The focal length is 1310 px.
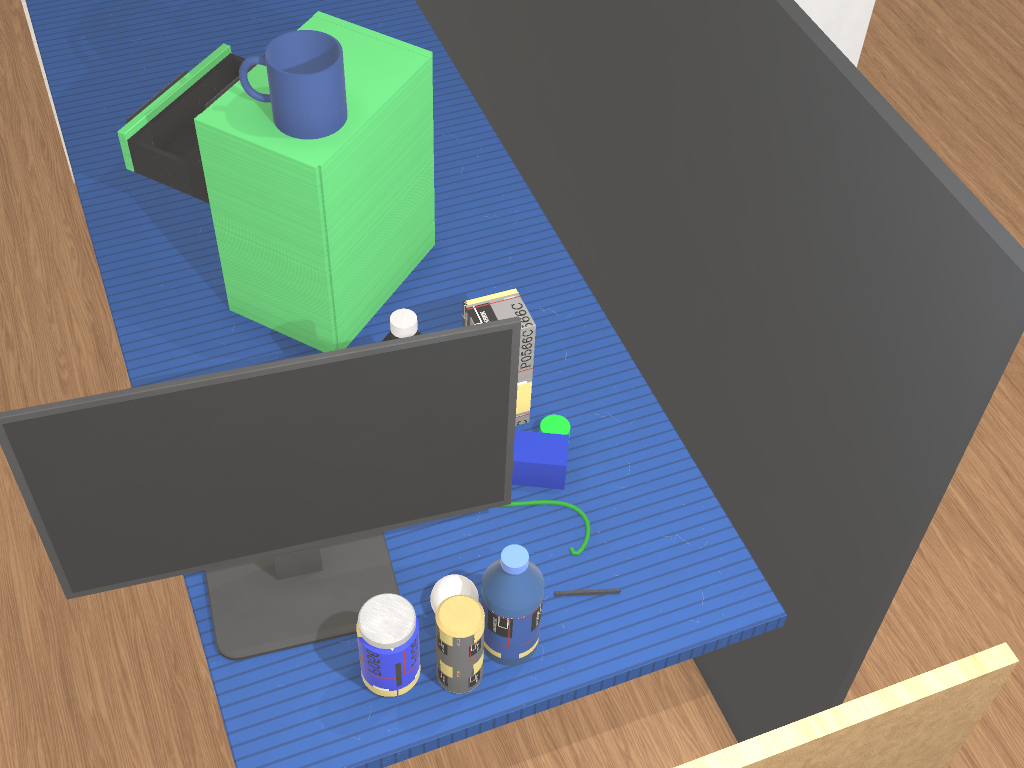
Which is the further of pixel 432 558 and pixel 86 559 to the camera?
pixel 432 558

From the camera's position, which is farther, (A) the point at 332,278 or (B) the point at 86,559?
(A) the point at 332,278

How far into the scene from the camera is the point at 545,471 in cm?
165.3

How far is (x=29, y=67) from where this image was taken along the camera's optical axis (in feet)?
11.058

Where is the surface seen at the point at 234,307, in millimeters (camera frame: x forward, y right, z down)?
(1854, -394, -109)

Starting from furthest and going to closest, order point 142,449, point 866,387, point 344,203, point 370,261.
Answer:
point 370,261 → point 344,203 → point 866,387 → point 142,449

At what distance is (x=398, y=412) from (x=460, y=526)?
304 millimetres

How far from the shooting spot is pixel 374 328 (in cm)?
185.1

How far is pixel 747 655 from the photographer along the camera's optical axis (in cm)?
207.8

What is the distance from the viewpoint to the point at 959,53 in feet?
11.650

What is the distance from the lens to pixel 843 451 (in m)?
1.613

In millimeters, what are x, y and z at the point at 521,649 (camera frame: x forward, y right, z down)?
(1488, 11, 303)

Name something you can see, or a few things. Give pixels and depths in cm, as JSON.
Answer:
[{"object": "monitor", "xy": [272, 477], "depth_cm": 139.9}]

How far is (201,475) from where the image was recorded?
4.471 ft

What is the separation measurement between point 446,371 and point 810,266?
0.498 meters

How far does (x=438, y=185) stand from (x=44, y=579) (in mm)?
1048

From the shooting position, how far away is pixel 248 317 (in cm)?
185.3

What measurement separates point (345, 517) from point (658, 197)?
0.740m
